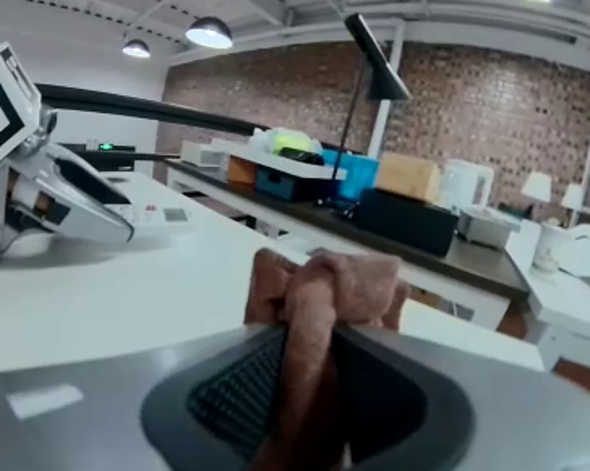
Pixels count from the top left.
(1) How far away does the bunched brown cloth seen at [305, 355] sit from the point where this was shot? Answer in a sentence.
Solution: The bunched brown cloth seen at [305, 355] sits about 0.10 metres away.
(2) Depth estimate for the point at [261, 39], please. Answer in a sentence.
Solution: It's 3.25 metres away.
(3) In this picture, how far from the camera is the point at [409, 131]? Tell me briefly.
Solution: Depth: 2.30 metres.
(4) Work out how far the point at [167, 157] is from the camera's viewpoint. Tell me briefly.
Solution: Around 0.97 metres.
